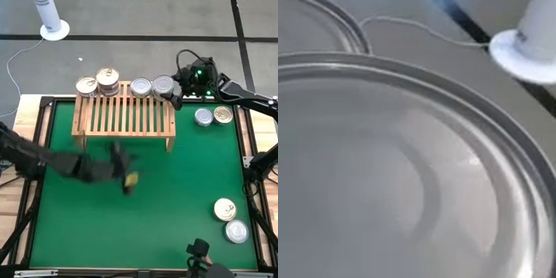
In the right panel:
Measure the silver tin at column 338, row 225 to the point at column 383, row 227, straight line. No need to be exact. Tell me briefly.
Around 7 millimeters, point to point.
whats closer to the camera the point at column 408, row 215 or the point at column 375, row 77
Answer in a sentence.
I'd say the point at column 408, row 215.
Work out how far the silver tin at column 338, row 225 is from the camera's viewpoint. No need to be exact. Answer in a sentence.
The camera is 90 millimeters from the silver tin at column 338, row 225.
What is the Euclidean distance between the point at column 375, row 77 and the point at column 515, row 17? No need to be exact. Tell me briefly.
2328 millimeters
